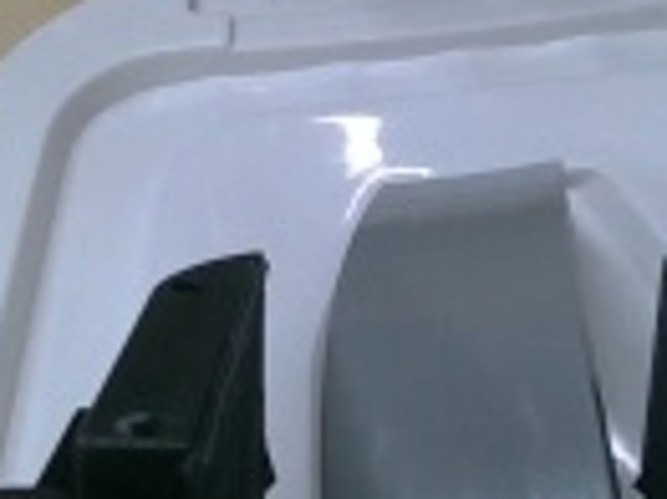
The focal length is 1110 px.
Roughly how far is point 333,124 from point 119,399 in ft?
0.376

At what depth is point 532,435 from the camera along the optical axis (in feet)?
0.352

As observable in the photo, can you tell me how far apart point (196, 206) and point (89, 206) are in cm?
1.7

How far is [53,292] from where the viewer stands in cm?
16.9

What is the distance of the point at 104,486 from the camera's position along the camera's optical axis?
0.072 meters

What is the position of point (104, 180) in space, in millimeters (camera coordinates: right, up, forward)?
(-38, 11, 183)

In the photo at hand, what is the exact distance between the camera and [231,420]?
0.083 meters

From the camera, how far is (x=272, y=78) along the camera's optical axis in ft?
0.639

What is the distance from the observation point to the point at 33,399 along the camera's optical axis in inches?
6.21

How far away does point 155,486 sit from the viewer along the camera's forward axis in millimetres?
72

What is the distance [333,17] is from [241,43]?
0.057ft

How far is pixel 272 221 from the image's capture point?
175 mm

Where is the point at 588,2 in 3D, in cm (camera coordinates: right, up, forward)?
(4.4, 4.3, 19.3)

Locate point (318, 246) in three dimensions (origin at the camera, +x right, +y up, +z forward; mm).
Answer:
(-2, 0, 171)

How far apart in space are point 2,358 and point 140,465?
0.309 ft

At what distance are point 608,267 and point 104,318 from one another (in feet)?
0.246

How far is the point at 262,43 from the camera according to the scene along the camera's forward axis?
7.60 inches
